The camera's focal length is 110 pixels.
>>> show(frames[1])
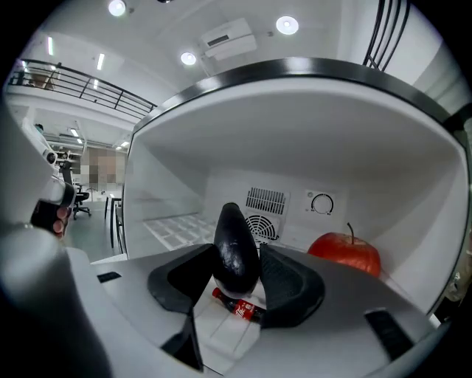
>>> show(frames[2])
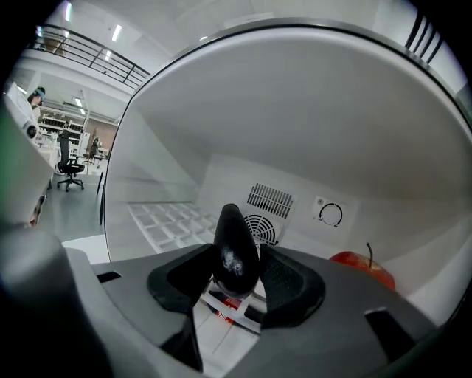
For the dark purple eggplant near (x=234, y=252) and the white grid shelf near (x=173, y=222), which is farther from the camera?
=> the white grid shelf
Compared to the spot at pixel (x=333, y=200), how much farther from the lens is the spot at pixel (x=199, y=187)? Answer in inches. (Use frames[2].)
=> ~4.6 in
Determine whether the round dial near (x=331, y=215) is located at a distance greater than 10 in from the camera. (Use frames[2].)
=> no
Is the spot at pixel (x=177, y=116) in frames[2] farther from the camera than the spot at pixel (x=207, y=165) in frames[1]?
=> no
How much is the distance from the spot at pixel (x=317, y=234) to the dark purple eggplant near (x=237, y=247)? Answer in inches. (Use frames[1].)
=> ~7.8 in
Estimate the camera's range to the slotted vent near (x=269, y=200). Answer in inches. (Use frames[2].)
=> ~8.5 in
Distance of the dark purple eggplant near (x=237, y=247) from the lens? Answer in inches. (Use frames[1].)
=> ~3.4 in
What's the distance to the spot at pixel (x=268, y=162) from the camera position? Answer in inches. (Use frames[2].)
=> ~7.6 in
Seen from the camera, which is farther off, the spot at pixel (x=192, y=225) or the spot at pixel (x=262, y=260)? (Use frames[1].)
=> the spot at pixel (x=192, y=225)
